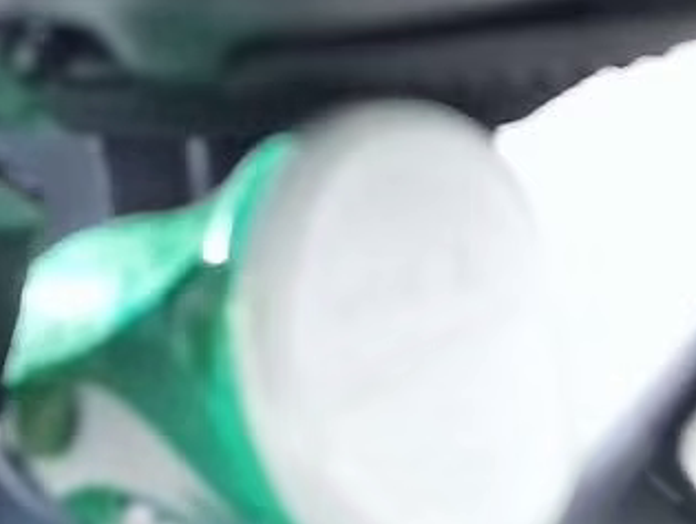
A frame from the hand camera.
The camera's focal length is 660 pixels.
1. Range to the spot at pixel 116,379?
6.6 centimetres or so.
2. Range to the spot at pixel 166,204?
10.0 centimetres or so.
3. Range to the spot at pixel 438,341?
5.9 centimetres or so.
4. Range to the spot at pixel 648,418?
48.1 centimetres or so.
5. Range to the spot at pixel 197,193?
10.0 centimetres or so.
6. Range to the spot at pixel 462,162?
6.2 centimetres or so.
